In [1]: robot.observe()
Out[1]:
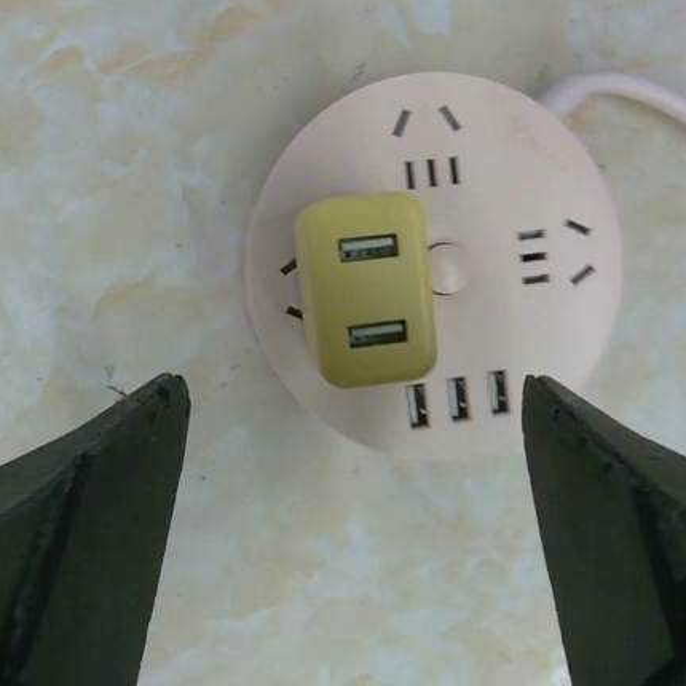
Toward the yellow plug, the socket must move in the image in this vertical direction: down.
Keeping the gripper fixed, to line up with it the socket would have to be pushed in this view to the left.
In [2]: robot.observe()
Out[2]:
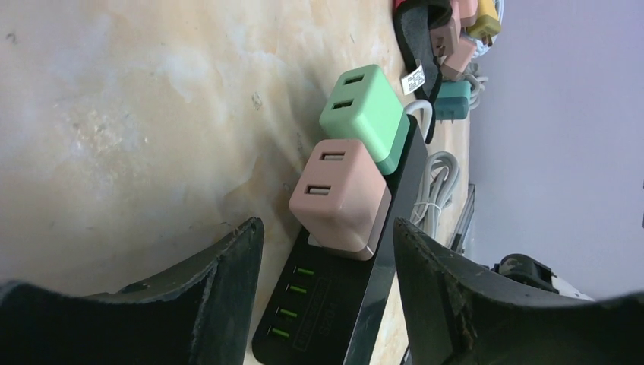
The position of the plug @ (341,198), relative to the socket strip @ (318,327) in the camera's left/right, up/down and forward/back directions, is 0.009 metres right, 0.059 metres up and 0.018 metres back.
